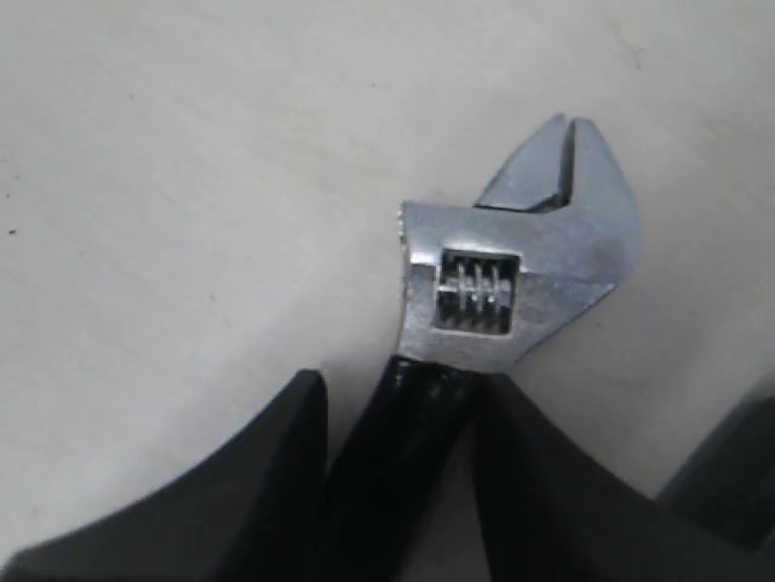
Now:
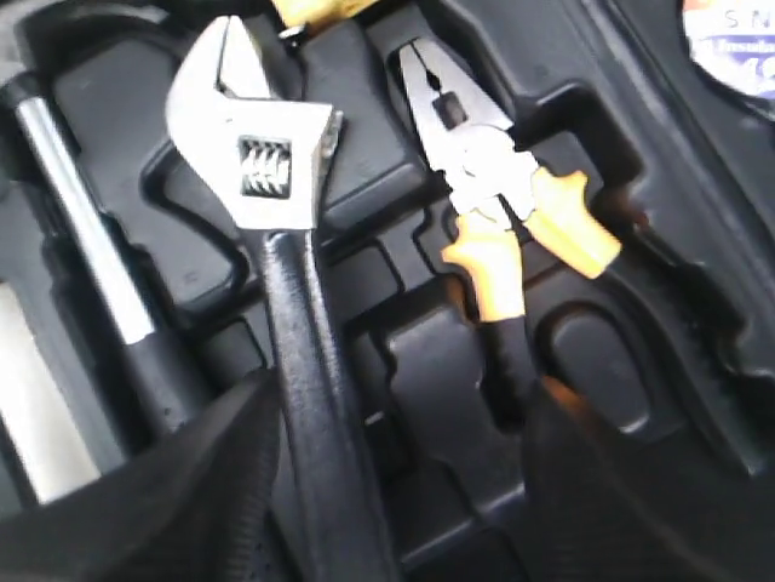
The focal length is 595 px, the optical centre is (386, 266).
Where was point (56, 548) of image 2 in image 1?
on the gripper
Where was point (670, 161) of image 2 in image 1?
out of view
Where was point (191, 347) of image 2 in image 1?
out of view
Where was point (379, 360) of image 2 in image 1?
out of view
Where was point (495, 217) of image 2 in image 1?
out of view
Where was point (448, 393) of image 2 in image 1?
out of view
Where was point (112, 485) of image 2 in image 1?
on the gripper
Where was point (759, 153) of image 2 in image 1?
out of view
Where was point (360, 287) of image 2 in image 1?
out of view
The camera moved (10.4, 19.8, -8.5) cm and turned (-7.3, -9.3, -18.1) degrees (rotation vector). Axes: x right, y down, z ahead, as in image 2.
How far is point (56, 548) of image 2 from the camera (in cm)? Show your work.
In image 1: it moves with the camera, so can't triangulate
Depth ≈ 5.7 cm
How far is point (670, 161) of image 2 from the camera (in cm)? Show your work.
In image 1: out of view, so can't triangulate
Depth ≈ 16.7 cm
